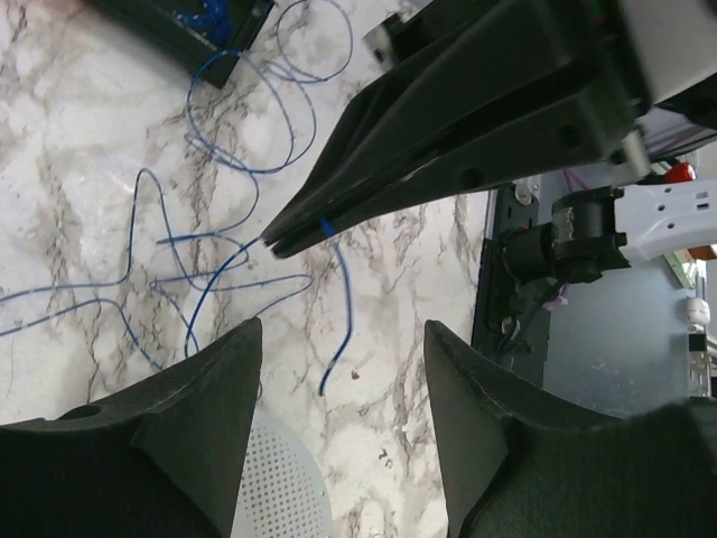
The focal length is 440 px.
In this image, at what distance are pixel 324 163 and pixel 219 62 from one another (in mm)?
227

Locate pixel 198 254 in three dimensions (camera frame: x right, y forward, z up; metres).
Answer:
(-0.132, 0.353, 0.016)

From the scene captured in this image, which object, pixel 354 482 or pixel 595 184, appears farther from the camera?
pixel 595 184

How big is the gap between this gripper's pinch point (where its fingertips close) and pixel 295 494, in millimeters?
199

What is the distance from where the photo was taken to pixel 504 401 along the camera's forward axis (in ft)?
0.260

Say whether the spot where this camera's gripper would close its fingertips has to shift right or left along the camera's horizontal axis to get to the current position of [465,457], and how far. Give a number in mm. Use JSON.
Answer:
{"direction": "right", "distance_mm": 28}

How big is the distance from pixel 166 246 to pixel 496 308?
361 millimetres

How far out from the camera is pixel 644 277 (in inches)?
28.57

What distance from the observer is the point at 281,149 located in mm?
410

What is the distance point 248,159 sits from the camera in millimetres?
390

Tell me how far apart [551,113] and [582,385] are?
561 millimetres

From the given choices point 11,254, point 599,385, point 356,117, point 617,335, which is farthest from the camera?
point 617,335

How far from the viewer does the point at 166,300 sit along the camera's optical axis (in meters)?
0.335

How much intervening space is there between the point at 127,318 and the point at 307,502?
0.184m

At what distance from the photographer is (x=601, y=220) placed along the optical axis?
423 millimetres

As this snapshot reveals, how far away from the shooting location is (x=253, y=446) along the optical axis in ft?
0.937

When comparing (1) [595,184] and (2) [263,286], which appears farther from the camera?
(1) [595,184]

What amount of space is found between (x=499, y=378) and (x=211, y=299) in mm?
300

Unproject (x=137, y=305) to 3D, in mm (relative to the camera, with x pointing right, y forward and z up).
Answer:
(-167, 323, -23)

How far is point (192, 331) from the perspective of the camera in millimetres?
341

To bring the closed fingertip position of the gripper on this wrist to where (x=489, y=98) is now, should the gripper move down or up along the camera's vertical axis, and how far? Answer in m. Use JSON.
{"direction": "up", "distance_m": 0.070}

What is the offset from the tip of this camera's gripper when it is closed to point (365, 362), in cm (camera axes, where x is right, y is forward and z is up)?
(1.0, 26.9, -6.5)

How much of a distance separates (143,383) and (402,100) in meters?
0.107

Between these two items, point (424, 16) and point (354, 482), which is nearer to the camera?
point (424, 16)

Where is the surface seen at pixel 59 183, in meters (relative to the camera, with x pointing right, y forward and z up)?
(-0.216, 0.310, 0.065)

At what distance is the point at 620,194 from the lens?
422mm

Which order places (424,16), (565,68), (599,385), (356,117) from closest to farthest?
(565,68) < (424,16) < (356,117) < (599,385)
